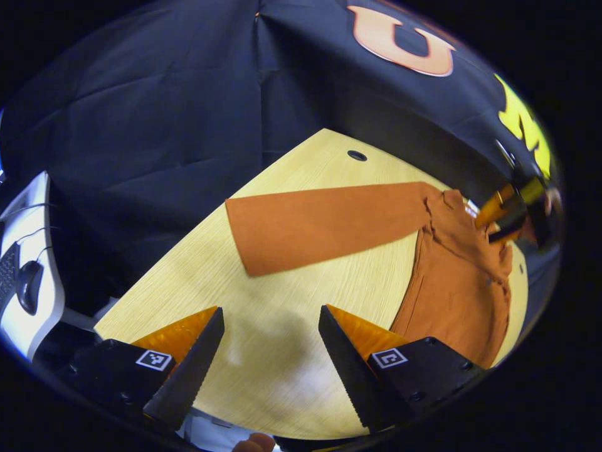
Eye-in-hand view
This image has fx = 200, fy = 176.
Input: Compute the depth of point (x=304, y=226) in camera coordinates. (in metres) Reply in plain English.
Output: Measured from the camera, point (x=304, y=226) is 0.259 m away.
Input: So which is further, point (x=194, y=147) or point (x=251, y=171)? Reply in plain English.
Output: Of the pair point (x=194, y=147) and point (x=251, y=171), the one farther out is point (x=251, y=171).
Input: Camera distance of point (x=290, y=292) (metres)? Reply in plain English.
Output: Measured from the camera, point (x=290, y=292) is 0.197 m away.
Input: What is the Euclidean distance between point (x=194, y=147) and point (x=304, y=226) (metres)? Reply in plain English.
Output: As the crow flies, point (x=194, y=147) to point (x=304, y=226) is 0.461 m.
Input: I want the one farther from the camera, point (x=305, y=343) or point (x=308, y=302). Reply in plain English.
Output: As for point (x=305, y=343) and point (x=308, y=302), the farther away is point (x=308, y=302).
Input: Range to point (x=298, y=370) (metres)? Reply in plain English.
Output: From the viewpoint of this photo, point (x=298, y=370) is 0.141 m away.
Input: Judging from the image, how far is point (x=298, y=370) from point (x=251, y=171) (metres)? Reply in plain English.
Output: From point (x=298, y=370) to point (x=251, y=171) it is 0.666 m.
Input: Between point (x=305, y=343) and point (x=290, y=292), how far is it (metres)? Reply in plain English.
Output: Point (x=305, y=343) lies at a distance from point (x=290, y=292) of about 0.062 m.
